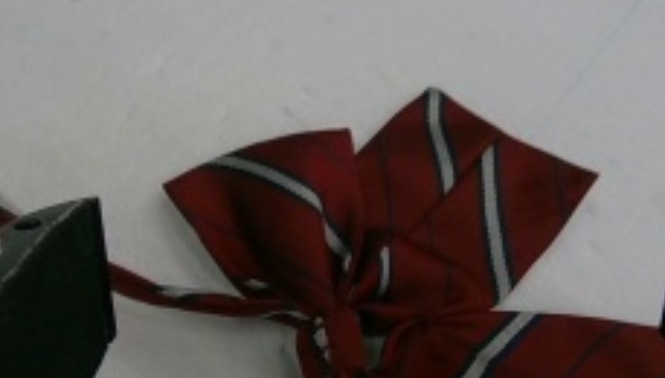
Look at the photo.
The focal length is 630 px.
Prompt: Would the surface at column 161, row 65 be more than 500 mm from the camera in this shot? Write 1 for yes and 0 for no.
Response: 0

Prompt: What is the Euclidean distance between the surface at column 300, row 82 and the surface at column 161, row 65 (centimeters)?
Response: Estimated: 4.5 cm.

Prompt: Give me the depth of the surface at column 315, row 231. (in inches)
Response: Approximately 6.4 in.

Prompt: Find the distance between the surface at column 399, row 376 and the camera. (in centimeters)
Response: 15.6 cm from the camera.

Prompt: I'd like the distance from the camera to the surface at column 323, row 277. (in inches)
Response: 6.2 in, roughly.

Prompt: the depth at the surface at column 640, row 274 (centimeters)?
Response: Roughly 18.4 cm.

